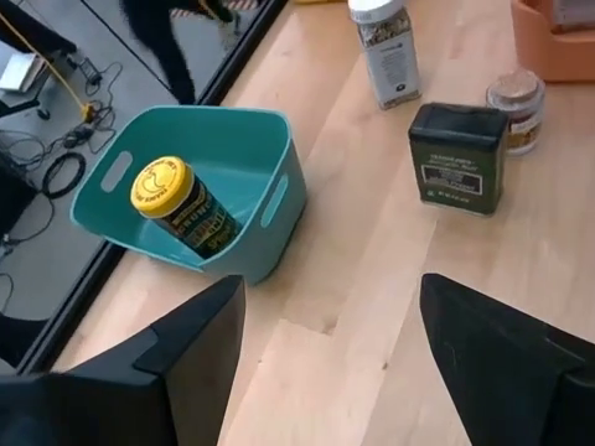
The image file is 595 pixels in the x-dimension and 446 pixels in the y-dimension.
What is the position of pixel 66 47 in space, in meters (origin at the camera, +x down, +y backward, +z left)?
(-1.239, -2.793, 1.633)

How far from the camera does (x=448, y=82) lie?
38.9cm

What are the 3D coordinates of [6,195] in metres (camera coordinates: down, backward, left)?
(-0.148, -2.086, 1.542)

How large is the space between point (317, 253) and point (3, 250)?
2.286 meters

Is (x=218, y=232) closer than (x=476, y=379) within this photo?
No

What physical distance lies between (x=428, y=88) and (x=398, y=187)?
0.118 meters

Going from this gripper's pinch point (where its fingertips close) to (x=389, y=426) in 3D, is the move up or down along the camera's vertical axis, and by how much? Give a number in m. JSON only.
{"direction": "down", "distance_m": 0.111}

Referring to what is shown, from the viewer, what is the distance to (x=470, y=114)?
260 millimetres

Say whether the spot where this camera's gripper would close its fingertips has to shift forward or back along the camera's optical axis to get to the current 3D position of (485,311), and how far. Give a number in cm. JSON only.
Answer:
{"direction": "back", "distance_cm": 3.0}

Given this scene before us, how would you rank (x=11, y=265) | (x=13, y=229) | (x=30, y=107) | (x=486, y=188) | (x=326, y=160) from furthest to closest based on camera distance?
(x=30, y=107), (x=13, y=229), (x=11, y=265), (x=326, y=160), (x=486, y=188)

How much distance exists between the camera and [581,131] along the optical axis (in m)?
0.314

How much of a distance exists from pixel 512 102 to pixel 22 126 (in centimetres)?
315.0

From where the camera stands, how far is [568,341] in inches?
2.64

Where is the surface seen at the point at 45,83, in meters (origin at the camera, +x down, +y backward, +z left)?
(-0.977, -2.766, 1.767)

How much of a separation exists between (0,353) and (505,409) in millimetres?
1713

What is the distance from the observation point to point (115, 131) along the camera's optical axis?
2204 millimetres

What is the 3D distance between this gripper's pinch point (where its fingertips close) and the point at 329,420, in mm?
199

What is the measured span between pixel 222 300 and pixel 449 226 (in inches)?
10.39

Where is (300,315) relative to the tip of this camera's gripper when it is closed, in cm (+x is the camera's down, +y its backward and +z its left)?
(5.3, -21.0, 0.6)

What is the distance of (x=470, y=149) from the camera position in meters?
0.254

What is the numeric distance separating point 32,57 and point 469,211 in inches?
124.85

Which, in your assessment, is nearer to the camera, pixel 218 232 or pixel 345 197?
pixel 218 232

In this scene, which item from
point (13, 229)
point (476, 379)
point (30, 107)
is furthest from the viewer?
point (30, 107)

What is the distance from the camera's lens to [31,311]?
5.633 feet

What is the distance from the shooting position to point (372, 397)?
270mm

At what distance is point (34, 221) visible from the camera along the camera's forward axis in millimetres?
2064

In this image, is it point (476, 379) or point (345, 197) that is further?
point (345, 197)
